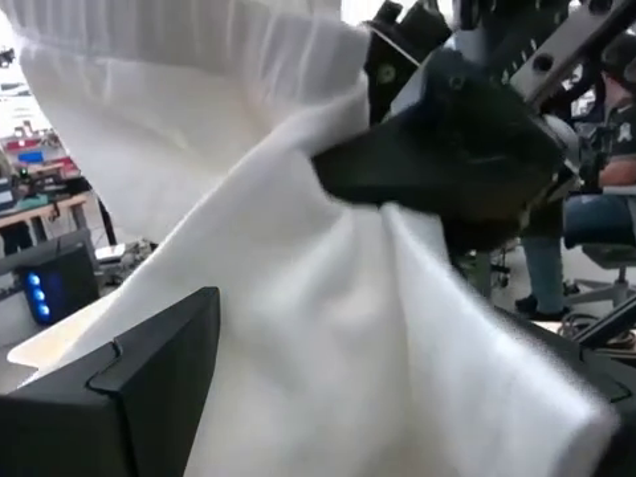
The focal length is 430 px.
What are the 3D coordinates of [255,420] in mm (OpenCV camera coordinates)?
(-15, 43, 101)

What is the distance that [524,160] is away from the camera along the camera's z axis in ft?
0.47

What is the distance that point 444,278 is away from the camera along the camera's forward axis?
100 millimetres

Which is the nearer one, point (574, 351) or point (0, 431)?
point (0, 431)

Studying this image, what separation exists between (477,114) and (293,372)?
10.3 cm

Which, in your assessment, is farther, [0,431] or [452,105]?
[452,105]

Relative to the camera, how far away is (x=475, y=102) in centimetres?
14.5

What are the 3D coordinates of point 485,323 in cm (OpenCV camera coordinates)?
(3.3, 1.7, 8.7)

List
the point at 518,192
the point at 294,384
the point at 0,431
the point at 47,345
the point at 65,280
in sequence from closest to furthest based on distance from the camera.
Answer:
1. the point at 0,431
2. the point at 294,384
3. the point at 518,192
4. the point at 47,345
5. the point at 65,280

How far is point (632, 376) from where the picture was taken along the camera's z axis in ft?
0.21

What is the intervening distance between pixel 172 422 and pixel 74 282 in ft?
13.41

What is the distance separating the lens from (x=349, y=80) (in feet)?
0.41

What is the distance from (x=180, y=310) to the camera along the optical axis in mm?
88

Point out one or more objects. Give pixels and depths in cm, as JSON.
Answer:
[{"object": "white cloth", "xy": [280, 239], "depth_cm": 11.2}]

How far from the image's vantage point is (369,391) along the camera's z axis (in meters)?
0.10

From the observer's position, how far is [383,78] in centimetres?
20.5

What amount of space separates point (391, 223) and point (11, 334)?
13.438 ft

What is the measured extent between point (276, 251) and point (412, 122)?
2.58 inches
